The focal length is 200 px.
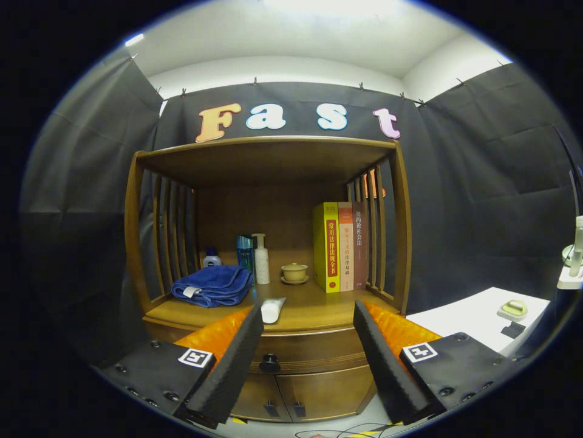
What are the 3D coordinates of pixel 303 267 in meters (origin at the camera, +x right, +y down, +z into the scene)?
(0.039, 0.181, 0.625)

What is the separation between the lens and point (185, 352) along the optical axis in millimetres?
61

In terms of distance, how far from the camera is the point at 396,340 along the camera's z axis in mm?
75

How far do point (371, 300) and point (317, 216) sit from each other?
1.093 feet

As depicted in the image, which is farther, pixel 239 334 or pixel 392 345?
pixel 239 334

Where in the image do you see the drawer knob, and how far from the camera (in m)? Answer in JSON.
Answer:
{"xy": [269, 363], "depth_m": 0.295}

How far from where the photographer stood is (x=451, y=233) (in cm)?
94.8

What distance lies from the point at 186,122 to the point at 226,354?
1272 millimetres

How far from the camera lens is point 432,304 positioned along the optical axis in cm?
88.9

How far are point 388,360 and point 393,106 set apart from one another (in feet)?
4.92

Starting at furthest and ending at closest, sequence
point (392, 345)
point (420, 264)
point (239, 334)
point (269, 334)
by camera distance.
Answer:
point (420, 264) > point (269, 334) > point (239, 334) > point (392, 345)

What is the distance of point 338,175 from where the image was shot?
61.7cm

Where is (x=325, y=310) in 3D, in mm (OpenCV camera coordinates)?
(73, 237, 401)

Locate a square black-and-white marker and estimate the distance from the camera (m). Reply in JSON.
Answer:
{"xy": [196, 358], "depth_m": 0.059}

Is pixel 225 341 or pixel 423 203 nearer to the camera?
pixel 225 341

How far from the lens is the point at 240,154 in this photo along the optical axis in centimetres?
43.4

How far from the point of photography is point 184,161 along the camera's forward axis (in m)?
0.43

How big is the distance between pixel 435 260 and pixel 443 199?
17.18 inches

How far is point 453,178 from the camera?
3.165 feet
